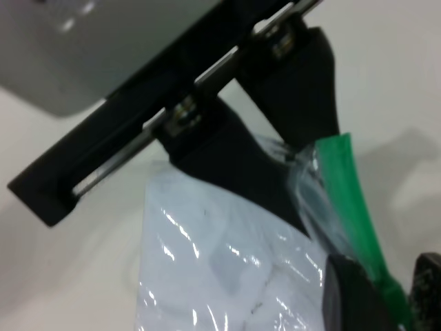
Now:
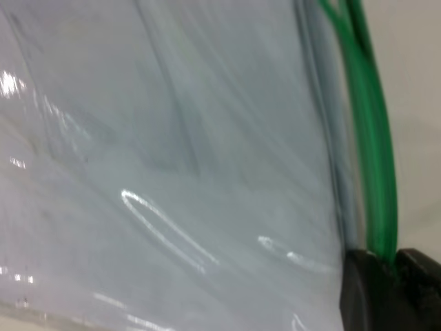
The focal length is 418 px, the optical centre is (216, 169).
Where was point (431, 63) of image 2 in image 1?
out of view
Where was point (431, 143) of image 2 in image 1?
out of view
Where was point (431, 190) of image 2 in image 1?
out of view
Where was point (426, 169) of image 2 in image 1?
out of view
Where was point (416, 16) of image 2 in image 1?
out of view
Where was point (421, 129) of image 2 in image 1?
out of view
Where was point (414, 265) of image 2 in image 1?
on the gripper
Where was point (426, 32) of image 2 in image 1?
out of view
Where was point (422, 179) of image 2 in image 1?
out of view
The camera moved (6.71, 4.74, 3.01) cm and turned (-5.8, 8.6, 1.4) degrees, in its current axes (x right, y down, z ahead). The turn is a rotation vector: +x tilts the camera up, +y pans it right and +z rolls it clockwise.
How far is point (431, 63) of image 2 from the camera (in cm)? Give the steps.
Same point in image 1: out of view, so can't triangulate
Depth by eye ≈ 19.6 cm
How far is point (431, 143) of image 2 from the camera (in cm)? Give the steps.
Same point in image 1: out of view, so can't triangulate
Depth by eye ≈ 18.3 cm
